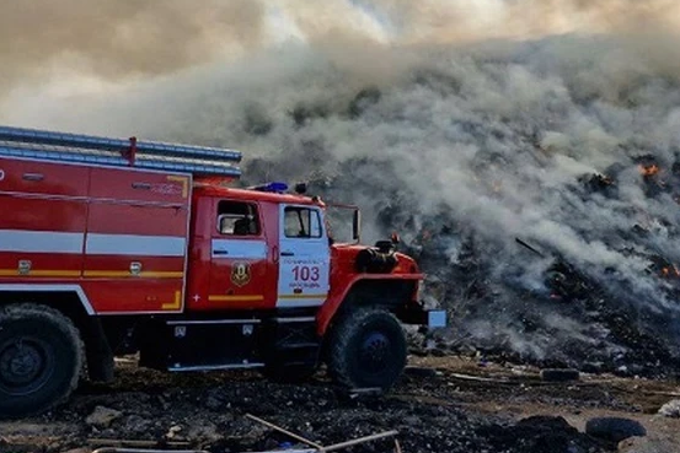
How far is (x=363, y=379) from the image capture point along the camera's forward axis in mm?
11349

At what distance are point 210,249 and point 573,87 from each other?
25.3 m

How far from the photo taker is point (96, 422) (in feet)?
28.5

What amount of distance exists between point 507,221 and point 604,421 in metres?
11.1

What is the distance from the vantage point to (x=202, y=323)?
34.2 ft

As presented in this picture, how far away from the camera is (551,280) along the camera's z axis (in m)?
17.7

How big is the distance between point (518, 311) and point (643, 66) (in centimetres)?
2067

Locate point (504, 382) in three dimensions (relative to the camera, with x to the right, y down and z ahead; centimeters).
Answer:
(301, 284, 1304)

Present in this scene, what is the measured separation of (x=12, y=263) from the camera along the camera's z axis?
9132 mm

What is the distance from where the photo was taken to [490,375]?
45.0ft

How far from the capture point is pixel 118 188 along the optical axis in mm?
9819

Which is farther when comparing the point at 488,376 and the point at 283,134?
the point at 283,134

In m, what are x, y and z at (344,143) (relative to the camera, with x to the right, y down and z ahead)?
(0.20, -2.88, 24.86)

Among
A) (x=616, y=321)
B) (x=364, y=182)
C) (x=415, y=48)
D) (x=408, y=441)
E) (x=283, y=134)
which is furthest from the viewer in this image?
(x=415, y=48)

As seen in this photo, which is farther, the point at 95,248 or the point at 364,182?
the point at 364,182

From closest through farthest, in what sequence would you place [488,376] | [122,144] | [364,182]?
1. [122,144]
2. [488,376]
3. [364,182]

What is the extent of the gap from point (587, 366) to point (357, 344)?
250 inches

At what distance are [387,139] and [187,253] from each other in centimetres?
1520

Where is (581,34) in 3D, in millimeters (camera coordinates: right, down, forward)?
(12277, -9797, 35277)

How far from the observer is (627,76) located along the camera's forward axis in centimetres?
3191

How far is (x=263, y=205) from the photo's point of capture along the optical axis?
1099 cm

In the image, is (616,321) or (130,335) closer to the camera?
(130,335)

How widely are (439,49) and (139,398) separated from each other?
87.7 ft
